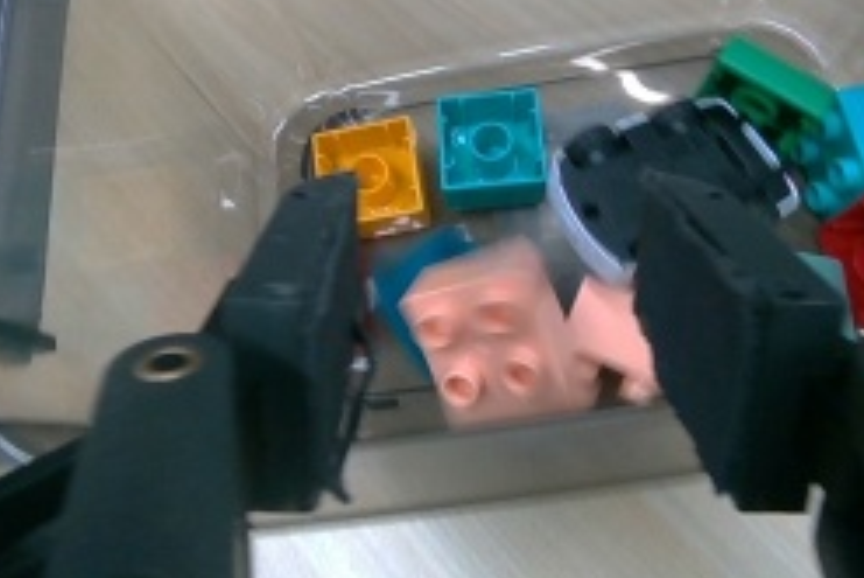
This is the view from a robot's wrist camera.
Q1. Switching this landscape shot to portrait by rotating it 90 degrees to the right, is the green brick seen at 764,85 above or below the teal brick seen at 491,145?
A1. below

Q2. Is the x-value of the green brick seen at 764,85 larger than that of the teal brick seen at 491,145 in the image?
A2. yes

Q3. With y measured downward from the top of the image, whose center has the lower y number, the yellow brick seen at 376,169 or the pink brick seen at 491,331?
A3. the yellow brick

